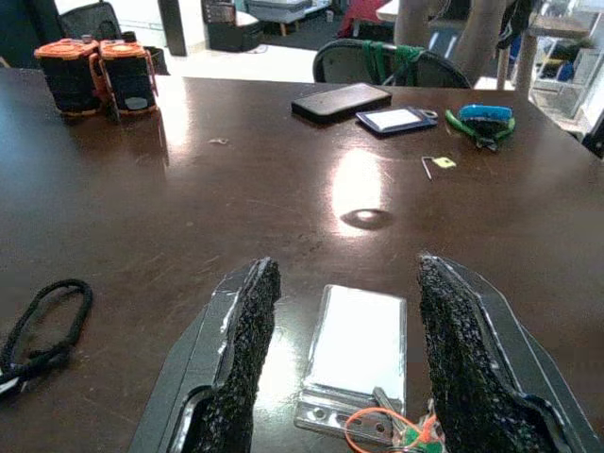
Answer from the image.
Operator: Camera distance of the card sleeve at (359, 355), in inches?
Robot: Around 9.8 inches.
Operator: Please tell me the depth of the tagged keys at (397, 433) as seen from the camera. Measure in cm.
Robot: About 21.0 centimetres from the camera.
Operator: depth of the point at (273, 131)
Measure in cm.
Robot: The depth is 53.3 centimetres.
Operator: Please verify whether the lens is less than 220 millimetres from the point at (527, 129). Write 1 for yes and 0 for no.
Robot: 0
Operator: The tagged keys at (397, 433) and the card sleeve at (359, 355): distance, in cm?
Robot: Best guess: 5.2 centimetres.
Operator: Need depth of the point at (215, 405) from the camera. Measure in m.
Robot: Roughly 0.066 metres from the viewpoint.
